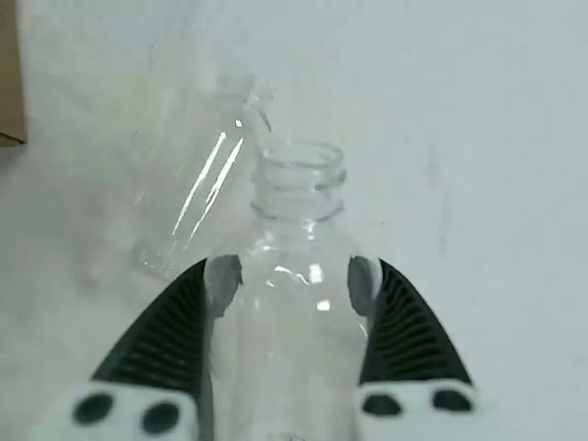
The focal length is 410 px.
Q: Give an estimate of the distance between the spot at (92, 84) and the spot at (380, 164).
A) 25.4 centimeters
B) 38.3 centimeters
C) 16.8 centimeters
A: C
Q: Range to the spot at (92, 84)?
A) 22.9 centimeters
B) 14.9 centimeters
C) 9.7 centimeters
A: A
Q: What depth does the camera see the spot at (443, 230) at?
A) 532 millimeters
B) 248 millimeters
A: B
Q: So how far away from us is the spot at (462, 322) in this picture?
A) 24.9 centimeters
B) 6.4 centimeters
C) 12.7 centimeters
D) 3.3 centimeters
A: A
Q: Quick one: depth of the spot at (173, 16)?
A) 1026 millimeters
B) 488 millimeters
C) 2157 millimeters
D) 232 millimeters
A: D
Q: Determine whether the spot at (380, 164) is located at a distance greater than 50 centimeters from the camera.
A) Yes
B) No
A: B
